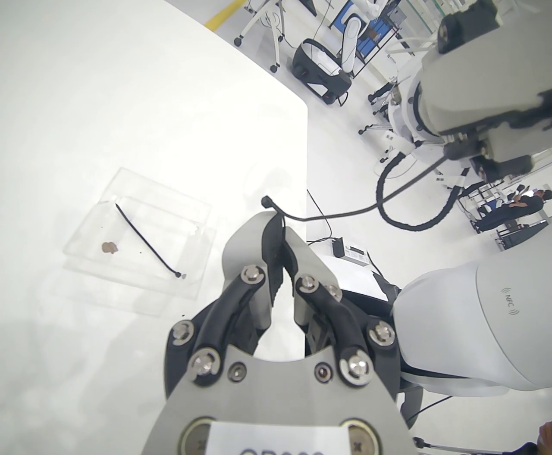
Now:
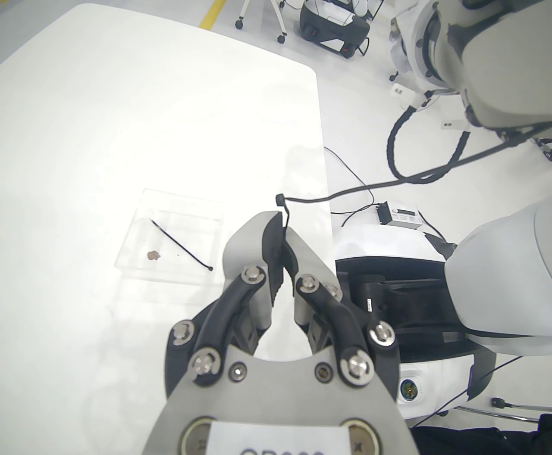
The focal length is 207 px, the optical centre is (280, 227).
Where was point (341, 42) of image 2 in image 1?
[325, 89]
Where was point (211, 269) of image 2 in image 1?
[179, 275]
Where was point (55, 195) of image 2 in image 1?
[2, 150]
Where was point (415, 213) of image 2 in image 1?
[364, 253]
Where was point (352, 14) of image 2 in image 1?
[340, 68]
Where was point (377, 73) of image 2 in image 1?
[349, 125]
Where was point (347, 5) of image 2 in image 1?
[336, 59]
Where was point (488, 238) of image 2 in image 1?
[435, 284]
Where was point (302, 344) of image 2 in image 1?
hidden
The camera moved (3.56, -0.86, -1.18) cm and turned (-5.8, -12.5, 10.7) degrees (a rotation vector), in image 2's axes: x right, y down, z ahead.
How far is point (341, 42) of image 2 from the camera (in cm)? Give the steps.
Same point in image 1: (325, 89)
Lens distortion: too large to triangulate
Depth: about 199.6 cm
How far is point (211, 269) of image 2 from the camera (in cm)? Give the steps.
Same point in image 1: (179, 275)
Lens distortion: small
Without the rotation = (179, 275) rotated by (5.8, 12.5, -10.7) degrees = (239, 263)
Disparity in x = 239 - 211 = 28 px
Pixels from centre = 239 - 280 = -41 px
Depth = (focal length * move right - pixels from centre * move ahead) / disparity = (207 * 3.56 - (-41) * (-1.18)) / 28 = (736.92 - 48.38) / 28 = 688.54 / 28 = 24.6 cm
